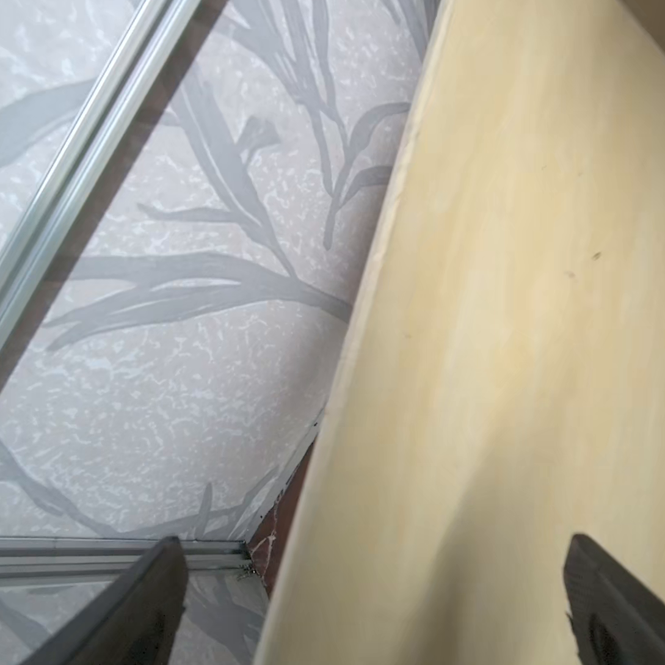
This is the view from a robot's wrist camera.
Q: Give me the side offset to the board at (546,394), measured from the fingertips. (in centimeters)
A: 6.4 cm to the right, approximately.
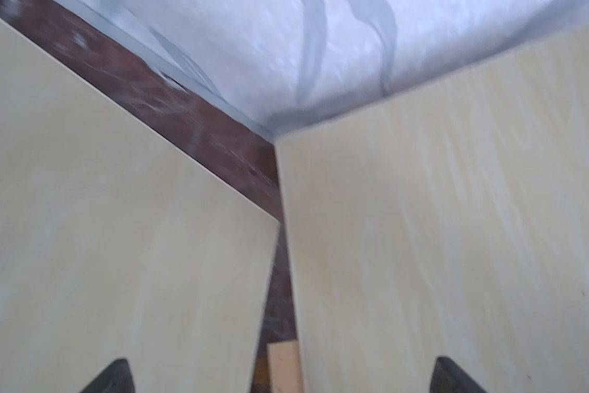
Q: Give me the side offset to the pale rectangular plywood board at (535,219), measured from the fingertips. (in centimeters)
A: 16.5 cm to the right, approximately.
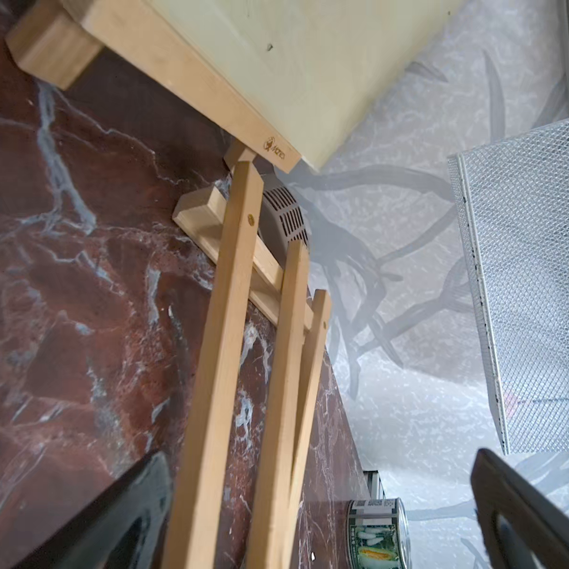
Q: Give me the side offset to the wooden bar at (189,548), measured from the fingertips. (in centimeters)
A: 4.8 cm to the left, approximately.
